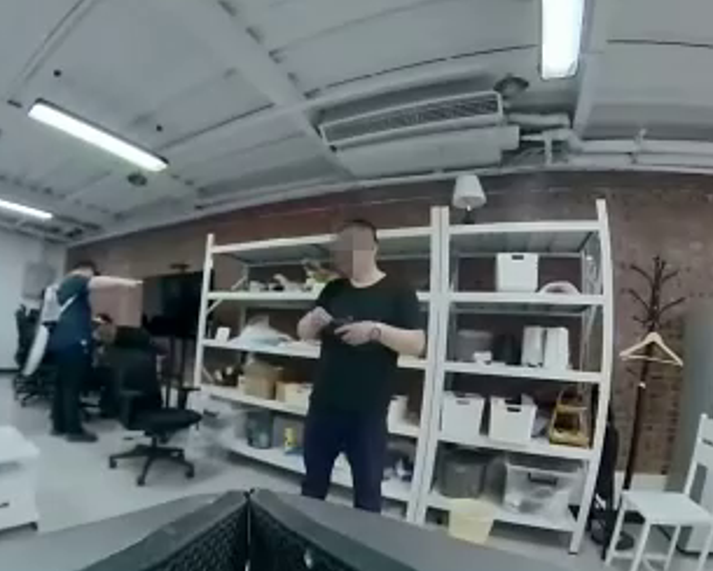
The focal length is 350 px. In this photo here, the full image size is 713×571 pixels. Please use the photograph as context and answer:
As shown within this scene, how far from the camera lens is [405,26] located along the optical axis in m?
1.908

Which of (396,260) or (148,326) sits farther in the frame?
(148,326)

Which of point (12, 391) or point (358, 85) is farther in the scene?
point (12, 391)

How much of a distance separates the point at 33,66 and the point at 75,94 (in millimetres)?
426

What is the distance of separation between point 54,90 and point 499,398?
3813 mm

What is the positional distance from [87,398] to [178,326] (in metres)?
1.496

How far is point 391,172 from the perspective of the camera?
9.993ft

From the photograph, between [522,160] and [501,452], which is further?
[522,160]

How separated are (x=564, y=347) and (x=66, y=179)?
524.9 cm

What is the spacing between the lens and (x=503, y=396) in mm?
2516

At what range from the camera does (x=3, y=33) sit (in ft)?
4.250

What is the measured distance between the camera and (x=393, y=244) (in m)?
2.658

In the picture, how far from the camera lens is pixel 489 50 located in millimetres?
2056

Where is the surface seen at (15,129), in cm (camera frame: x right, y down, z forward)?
(-305.9, -163.1, 223.4)

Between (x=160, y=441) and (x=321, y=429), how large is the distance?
1.567 m

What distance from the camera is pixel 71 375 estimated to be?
2.367m

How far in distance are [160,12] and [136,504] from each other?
2.914 meters

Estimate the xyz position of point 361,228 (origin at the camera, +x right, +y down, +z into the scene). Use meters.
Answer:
(0.024, -0.248, 1.572)

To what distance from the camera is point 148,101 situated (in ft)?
7.701

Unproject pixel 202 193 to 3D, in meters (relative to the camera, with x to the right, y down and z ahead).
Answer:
(-1.861, -1.203, 4.090)

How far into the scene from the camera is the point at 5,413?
227.8cm
